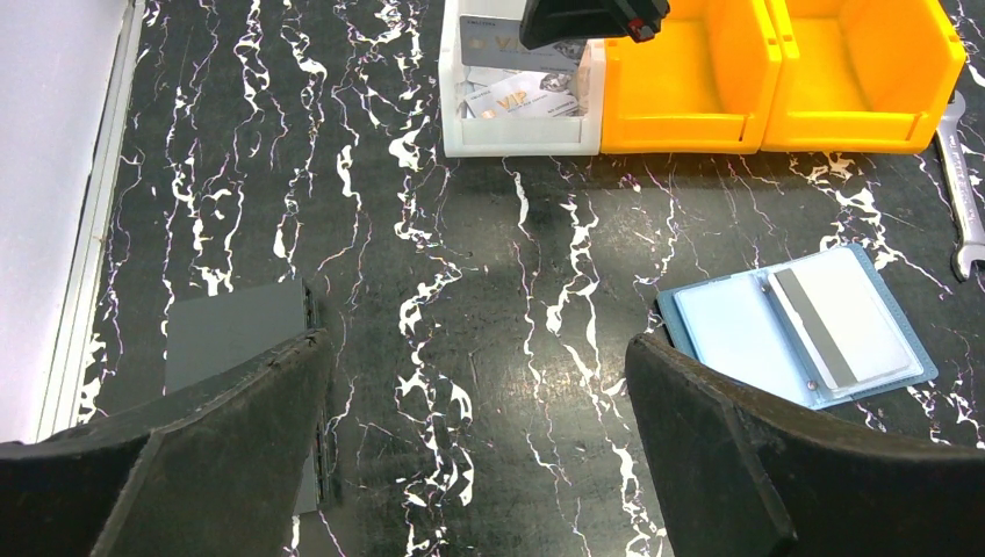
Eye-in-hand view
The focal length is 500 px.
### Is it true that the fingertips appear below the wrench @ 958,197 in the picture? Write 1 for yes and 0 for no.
1

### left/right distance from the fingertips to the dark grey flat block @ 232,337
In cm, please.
Left: 17.3 cm

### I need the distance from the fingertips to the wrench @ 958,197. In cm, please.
44.2 cm

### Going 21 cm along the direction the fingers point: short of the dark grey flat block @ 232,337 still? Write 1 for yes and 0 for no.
0

